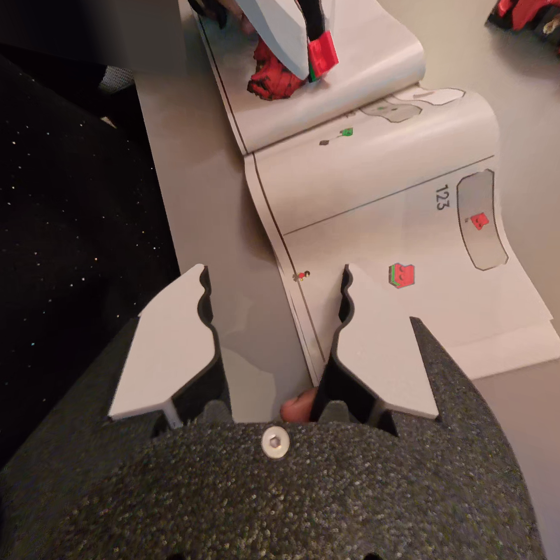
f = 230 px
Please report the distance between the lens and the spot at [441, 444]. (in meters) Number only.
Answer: 0.054
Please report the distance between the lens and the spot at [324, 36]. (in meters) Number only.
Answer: 0.134
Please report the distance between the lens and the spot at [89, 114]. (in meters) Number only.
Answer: 0.197
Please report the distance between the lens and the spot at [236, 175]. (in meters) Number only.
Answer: 0.171
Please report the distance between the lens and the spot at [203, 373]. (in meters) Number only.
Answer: 0.068
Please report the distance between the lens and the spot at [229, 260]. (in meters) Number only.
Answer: 0.160
